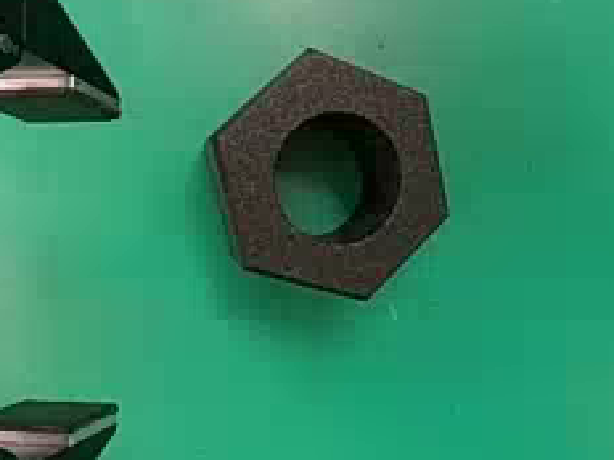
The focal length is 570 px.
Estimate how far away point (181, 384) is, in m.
0.260
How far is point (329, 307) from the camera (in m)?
0.279
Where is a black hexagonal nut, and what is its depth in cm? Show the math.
Location: (329, 93)
Opposite edges: (242, 265), (414, 93)
Span in pixels = √((414 - 242)² + (265 - 93)²) = 243 px
Physical span ≈ 9.7 cm
Distance = focal length · physical span / span in pixels = 570 · 9.7 / 243 = 22.8 cm
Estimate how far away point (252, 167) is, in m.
0.213
